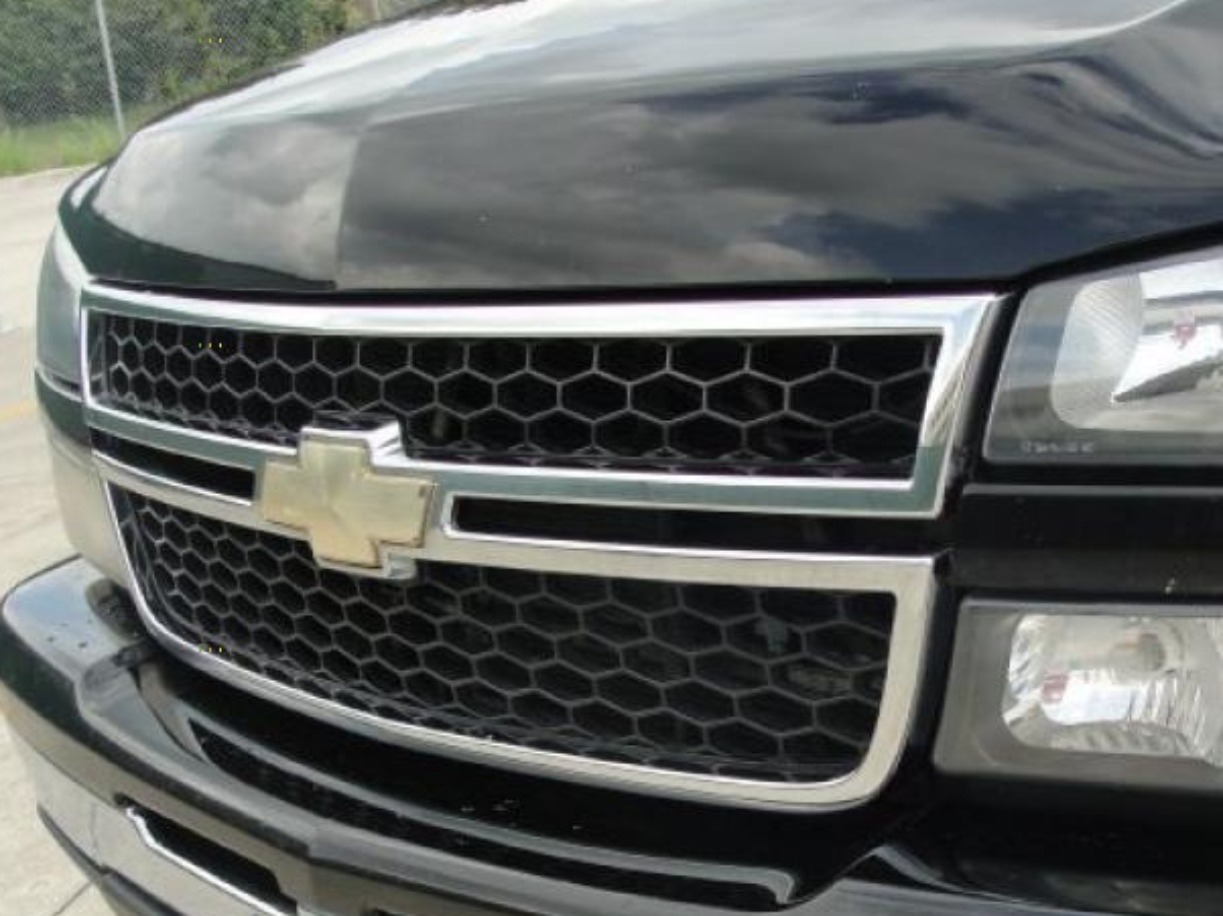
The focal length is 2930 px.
what is distance of the honeycomb grille mesh at x=541, y=393 to the camera
A rough figure will do. 8 ft
Please report the distance between the lens and the chrome grille surround at x=598, y=492. A rough figure will do. 8 ft
What's the distance to point x=470, y=856 from the camera position? A rough figure will do. 8 ft
camera to point x=596, y=760 distance pls
A rough figure will do. 8 ft
What's the depth of point x=1096, y=817 in this frame? A rough figure will do. 7 ft
Give the depth of point x=529, y=754 relative to the camera. A rough figure will do. 8 ft
Using depth, how far is the honeycomb grille mesh at x=541, y=393 from point x=529, y=754? A rough figure will do. 1 ft
